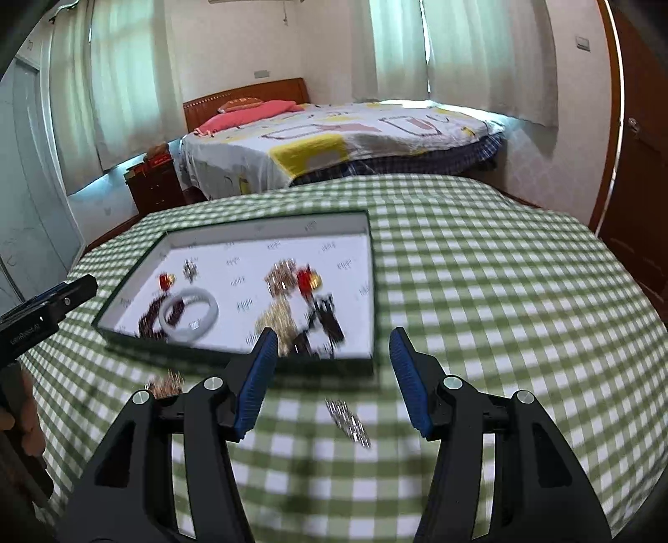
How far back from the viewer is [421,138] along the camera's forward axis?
833mm

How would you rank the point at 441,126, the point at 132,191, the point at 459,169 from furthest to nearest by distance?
1. the point at 132,191
2. the point at 459,169
3. the point at 441,126

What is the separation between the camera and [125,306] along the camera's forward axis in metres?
0.27

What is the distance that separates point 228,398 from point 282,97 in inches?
116.69

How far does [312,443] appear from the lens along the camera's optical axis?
0.15 m

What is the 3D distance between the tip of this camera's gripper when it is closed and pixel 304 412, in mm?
80

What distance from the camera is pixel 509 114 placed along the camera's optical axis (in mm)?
1032

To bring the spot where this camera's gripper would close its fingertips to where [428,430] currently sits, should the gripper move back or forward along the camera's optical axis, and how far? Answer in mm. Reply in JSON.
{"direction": "back", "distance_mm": 69}

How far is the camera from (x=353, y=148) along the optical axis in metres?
0.67

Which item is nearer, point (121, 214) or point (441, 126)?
point (441, 126)

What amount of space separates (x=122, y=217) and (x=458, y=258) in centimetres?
277.3

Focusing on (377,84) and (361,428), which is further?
(377,84)

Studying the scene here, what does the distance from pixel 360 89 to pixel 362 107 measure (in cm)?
56.4

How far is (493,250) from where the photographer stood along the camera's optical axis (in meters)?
0.29

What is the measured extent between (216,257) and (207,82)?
2.58 metres

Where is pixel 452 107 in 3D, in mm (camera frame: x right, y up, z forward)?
(782, 1073, 1335)

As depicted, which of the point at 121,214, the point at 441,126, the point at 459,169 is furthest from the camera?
the point at 121,214

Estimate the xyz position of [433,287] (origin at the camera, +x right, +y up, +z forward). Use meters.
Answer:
(0.102, -0.018, 0.250)

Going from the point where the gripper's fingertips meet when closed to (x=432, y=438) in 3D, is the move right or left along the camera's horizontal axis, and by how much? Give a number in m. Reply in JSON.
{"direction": "right", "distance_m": 0.028}

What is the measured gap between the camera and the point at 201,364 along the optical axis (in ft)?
0.66

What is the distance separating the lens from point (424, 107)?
58.39 inches

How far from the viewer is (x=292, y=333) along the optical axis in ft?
0.69

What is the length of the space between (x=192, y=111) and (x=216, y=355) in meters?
2.58

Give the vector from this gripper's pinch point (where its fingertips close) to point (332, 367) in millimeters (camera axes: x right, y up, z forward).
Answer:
(-3, -32, 43)

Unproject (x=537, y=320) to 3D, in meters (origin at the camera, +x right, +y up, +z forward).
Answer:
(0.201, -0.051, 0.194)

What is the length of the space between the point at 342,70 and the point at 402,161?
183.7 centimetres

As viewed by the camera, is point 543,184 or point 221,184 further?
point 543,184
